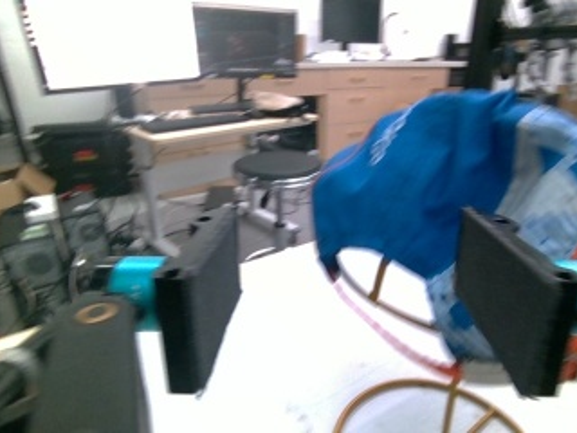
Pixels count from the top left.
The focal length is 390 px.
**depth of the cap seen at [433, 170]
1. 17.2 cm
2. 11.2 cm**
1

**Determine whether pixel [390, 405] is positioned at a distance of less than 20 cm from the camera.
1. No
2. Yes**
1

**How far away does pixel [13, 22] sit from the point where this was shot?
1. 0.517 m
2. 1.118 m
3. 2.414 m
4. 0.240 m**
3

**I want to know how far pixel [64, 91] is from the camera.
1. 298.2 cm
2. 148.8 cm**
2

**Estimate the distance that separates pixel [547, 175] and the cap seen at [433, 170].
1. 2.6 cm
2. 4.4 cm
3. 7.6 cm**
2

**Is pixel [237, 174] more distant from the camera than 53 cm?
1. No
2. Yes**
2

